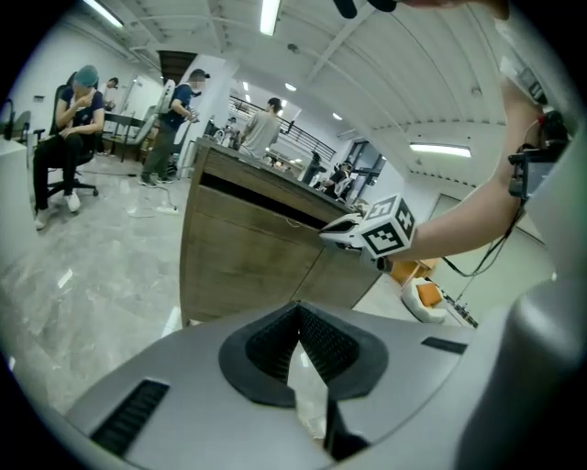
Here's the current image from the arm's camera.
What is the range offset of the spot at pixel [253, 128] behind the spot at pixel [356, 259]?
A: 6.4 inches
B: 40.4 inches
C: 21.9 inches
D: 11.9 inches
B: 40.4 inches
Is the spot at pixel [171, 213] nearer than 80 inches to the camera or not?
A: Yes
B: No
A: Yes
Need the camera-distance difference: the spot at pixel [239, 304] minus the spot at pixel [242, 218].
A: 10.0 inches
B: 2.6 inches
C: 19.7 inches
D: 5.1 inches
D: 5.1 inches
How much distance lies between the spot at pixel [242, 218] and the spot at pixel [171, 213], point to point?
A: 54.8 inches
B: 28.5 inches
A: 54.8 inches
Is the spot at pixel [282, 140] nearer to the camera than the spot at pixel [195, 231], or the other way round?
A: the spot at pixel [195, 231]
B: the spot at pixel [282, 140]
A: the spot at pixel [195, 231]
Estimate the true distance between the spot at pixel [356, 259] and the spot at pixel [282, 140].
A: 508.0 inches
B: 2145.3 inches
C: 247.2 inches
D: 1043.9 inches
C: 247.2 inches
